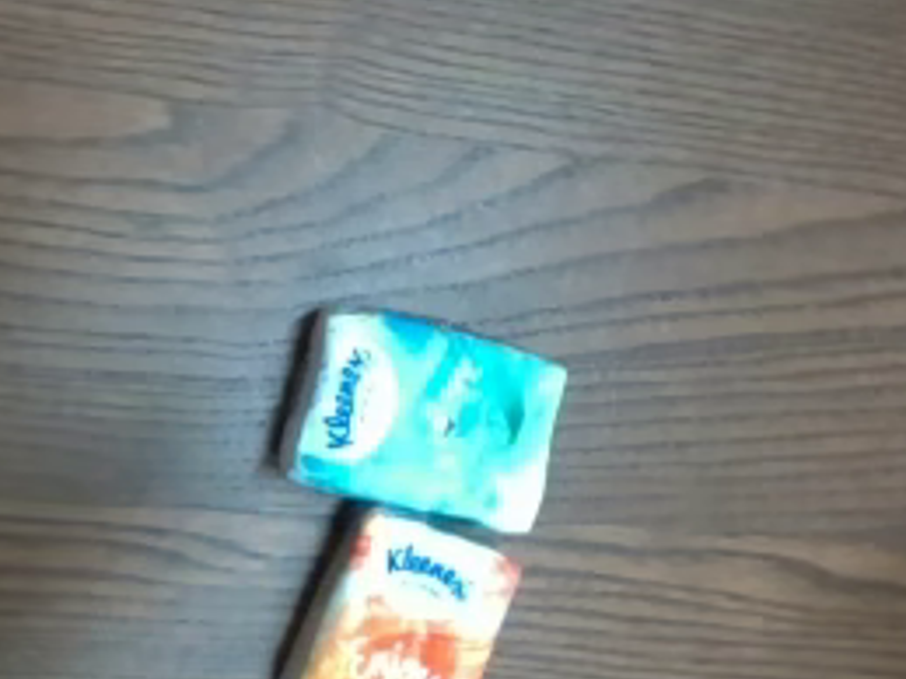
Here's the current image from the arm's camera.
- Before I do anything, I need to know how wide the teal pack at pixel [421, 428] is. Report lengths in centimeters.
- 5.2 centimeters
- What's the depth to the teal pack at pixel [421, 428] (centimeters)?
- 32.7 centimeters
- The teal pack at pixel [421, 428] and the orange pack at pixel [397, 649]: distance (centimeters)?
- 6.4 centimeters
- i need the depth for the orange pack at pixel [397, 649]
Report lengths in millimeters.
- 329 millimeters
